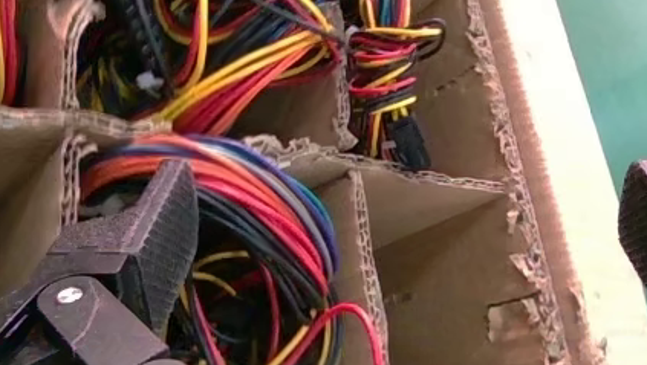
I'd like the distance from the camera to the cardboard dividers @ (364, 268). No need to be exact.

7 in

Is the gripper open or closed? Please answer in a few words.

The gripper is open.

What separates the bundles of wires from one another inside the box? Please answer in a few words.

Cardboard dividers between them.

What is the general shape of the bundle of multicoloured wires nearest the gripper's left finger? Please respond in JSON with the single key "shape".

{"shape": "coiled loop"}

